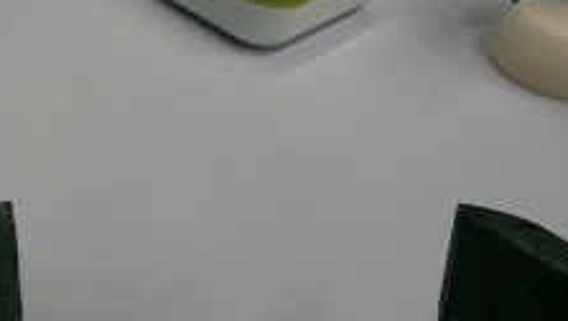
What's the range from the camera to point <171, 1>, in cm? 32.8cm.
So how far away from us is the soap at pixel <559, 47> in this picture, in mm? 338mm.
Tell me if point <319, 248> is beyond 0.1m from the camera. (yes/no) Yes.
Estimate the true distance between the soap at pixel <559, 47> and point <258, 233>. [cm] 22.1cm.
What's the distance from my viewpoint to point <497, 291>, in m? 0.090m.
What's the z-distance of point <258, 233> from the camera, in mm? 211mm.
